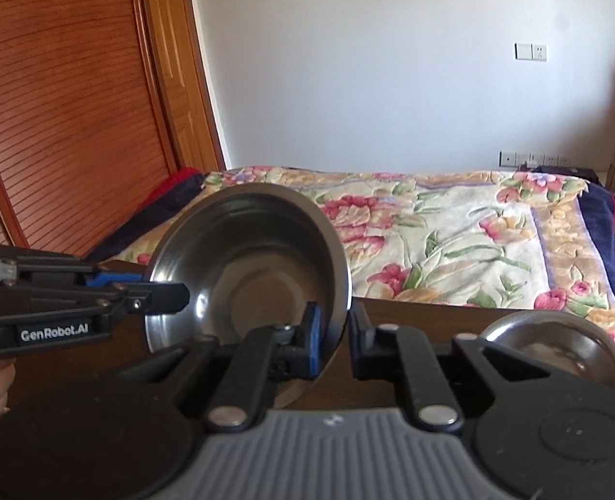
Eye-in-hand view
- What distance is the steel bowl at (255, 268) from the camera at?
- approx. 18.3 centimetres
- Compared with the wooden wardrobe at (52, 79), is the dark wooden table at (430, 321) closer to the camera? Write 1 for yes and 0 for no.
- 1
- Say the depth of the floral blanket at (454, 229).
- approx. 88.7 centimetres
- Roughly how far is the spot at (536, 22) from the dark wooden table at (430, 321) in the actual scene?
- approx. 174.9 centimetres
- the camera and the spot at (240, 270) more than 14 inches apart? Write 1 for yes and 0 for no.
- 0
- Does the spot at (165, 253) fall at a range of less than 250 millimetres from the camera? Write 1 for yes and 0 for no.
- 1
